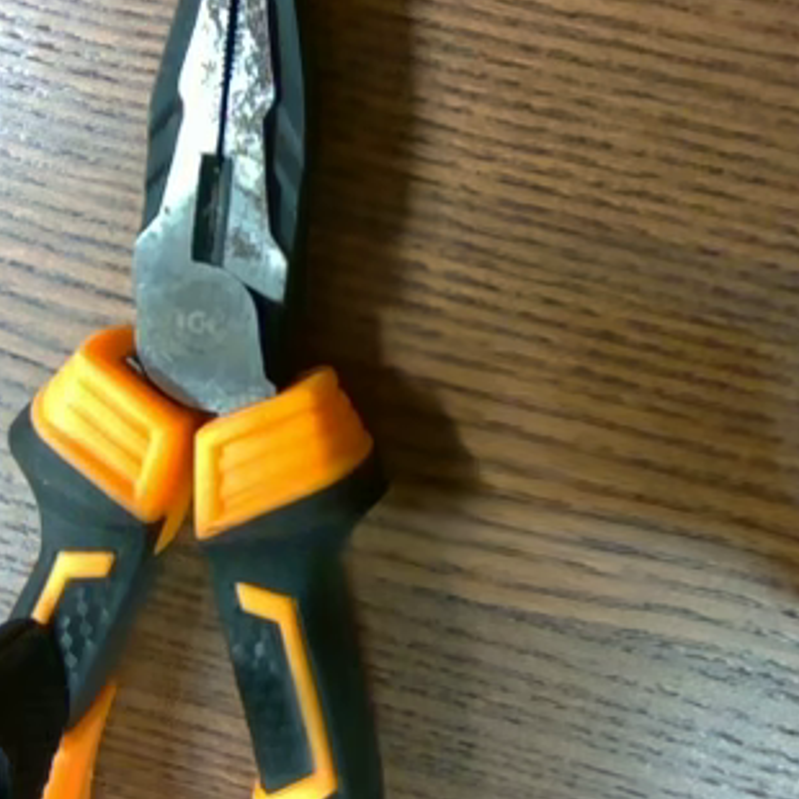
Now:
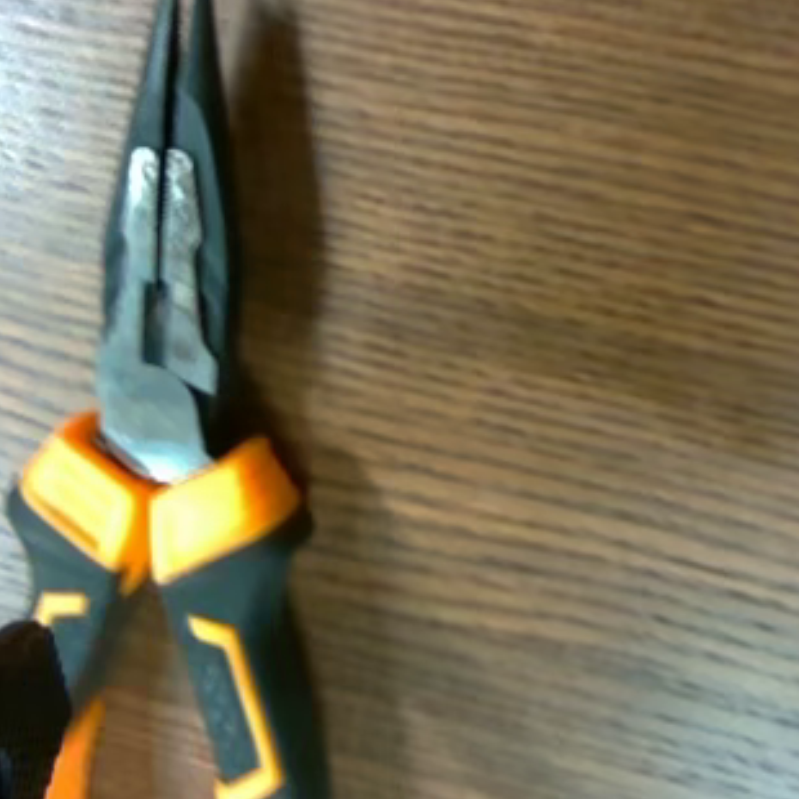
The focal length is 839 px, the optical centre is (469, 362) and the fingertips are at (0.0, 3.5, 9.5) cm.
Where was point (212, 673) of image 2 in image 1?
[260, 653]
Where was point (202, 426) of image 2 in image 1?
[262, 345]
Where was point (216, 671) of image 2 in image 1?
[266, 649]
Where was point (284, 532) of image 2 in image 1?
[353, 484]
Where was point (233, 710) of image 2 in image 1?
[283, 697]
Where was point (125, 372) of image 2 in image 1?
[169, 271]
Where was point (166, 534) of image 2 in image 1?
[213, 477]
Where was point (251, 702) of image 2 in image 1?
[306, 690]
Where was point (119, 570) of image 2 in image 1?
[155, 520]
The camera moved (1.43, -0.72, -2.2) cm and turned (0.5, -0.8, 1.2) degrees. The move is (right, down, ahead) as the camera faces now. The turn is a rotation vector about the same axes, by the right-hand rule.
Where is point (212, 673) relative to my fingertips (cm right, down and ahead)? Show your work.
Same point in image 1: (260, 653)
Lens distortion: small
With the camera's turn undone = (260, 653) rotated by (-0.5, 0.8, -1.2) degrees = (278, 664)
Disparity in x = 278 - 212 = 66 px
Pixels from centre = 278 - 469 = -191 px
Depth = (focal length * move right - pixels from centre * move ahead) / disparity = (839 * 1.43 - (-191) * (-2.2)) / 66 = (1199.77 - 420.2) / 66 = 779.57 / 66 = 11.8 cm
Right of the camera = (x - centre x) * depth / focal length = (212 - 469) * 11.8 / 839 = -3.6 cm
Down from the camera = (y - centre y) * depth / focal length = (673 - 362) * 11.8 / 839 = 4.4 cm
From the fingertips = (right, down, depth) - fingertips = (-3.6, 4.4, 11.8) - (0.0, 3.5, 9.5) = (-3.6, 0.9, 2.3) cm
Between the fingers? no
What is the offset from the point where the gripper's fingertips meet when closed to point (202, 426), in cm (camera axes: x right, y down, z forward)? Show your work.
Same point in image 1: (262, 345)
Lens distortion: small
With the camera's turn undone = (262, 345) rotated by (-0.5, 0.8, -1.2) degrees = (274, 357)
Disparity in x = 274 - 202 = 72 px
Pixels from centre = 274 - 469 = -195 px
Depth = (focal length * move right - pixels from centre * move ahead) / disparity = (839 * 1.43 - (-195) * (-2.2)) / 72 = (1199.77 - 429) / 72 = 770.77 / 72 = 10.7 cm
Right of the camera = (x - centre x) * depth / focal length = (202 - 469) * 10.7 / 839 = -3.4 cm
Down from the camera = (y - centre y) * depth / focal length = (426 - 362) * 10.7 / 839 = 0.8 cm
From the fingertips = (right, down, depth) - fingertips = (-3.4, 0.8, 10.7) - (0.0, 3.5, 9.5) = (-3.4, -2.7, 1.2) cm
Between the fingers? no
